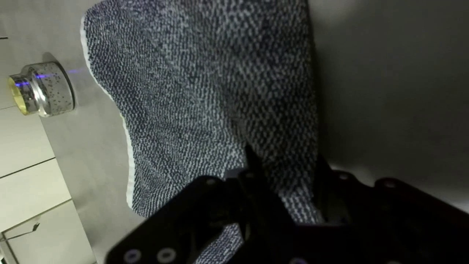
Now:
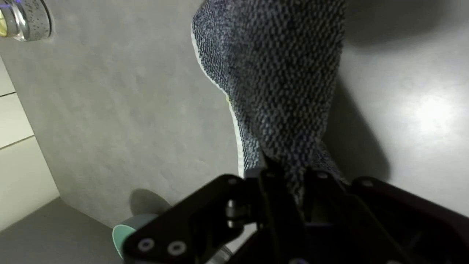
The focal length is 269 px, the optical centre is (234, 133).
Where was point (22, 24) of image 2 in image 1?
[42, 100]
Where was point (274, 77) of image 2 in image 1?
moved
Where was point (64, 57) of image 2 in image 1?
[87, 129]
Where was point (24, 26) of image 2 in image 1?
[45, 102]
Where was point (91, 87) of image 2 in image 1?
[113, 162]
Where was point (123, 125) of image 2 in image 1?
hidden
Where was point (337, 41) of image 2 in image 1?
moved
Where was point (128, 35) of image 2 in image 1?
hidden
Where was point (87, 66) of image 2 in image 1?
[108, 140]
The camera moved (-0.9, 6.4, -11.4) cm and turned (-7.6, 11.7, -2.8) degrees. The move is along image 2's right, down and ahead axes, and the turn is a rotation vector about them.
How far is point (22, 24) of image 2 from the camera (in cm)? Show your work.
Same point in image 1: (42, 100)
Lens distortion: small
Corrected for the turn = (42, 100) rotated by (7.6, -11.7, 2.8) degrees = (-62, 39)
Parallax in x = -62 - 22 = -84 px
Pixels from centre = -62 - 234 = -296 px
Depth = (focal length · move right - pixels from centre · move ahead) / parallax = (269 · (-0.9) - (-296) · (-11.4)) / (-84) = (-242.1 - 3374.4) / (-84) = -3616.5 / (-84) = 43.1 cm
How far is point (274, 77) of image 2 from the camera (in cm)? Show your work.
Same point in image 1: it moved, so can't triangulate
Depth ≈ 14.0 cm
